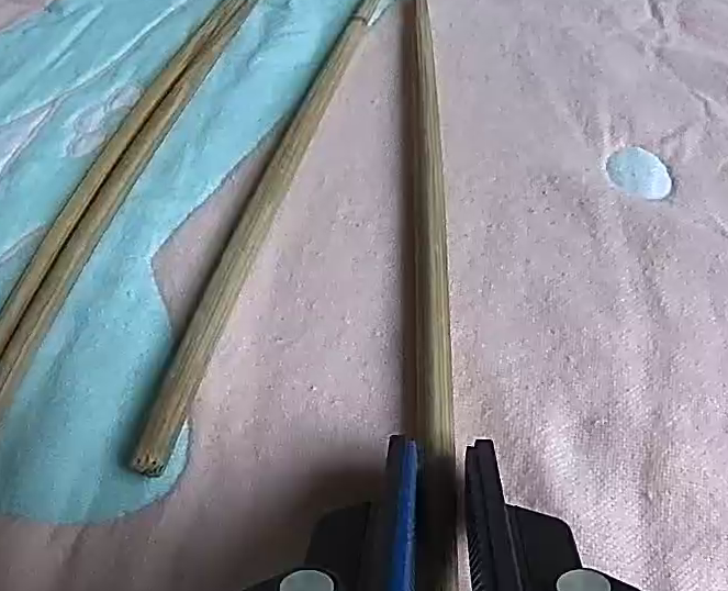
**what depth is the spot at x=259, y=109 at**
The camera is 0.213 metres from the spot at x=259, y=109.

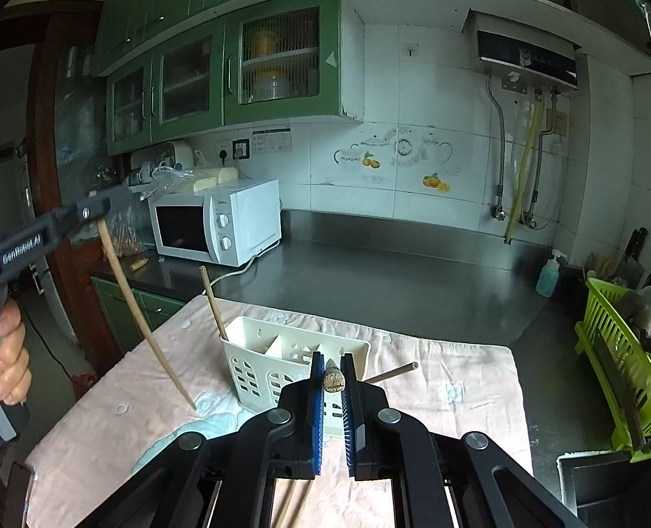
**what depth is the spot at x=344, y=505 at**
The camera is 0.259 metres from the spot at x=344, y=505.

